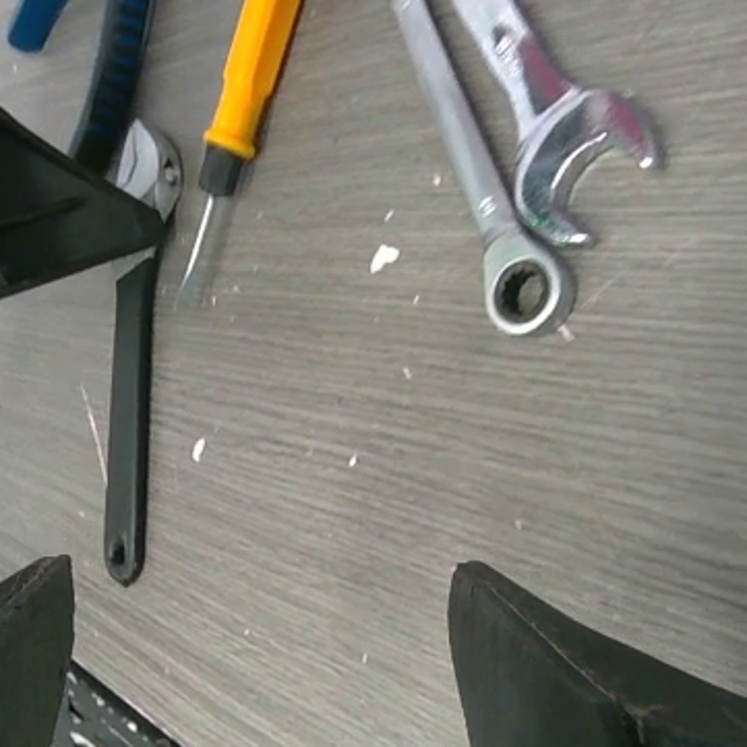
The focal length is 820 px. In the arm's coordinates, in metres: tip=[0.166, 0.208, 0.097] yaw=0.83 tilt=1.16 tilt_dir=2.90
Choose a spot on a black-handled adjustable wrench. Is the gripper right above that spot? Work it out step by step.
Black-handled adjustable wrench: at (150, 160)
Spot straight below the gripper: (525, 565)
Error right in the picture ≈ -0.157 m
Error up in the picture ≈ 0.160 m
Picture right, in the arm's axes = (cos(yaw), sin(yaw)) = (cos(0.83), sin(0.83)) = (0.675, 0.738)
Picture up, in the arm's axes = (-sin(yaw), cos(yaw)) = (-0.738, 0.675)
Move = error right * picture right + error up * picture up = -0.157 * (0.675, 0.738) + 0.160 * (-0.738, 0.675) = (-0.224, -0.008) m
New position = tip + move = (0.166, 0.208) + (-0.224, -0.008) = (-0.058, 0.200) m
Distance to move = sqrt((-0.224)^2 + (-0.008)^2) = 0.224 m
Lined up (within 0.02 m)? 0.224 >= 0.02, so no
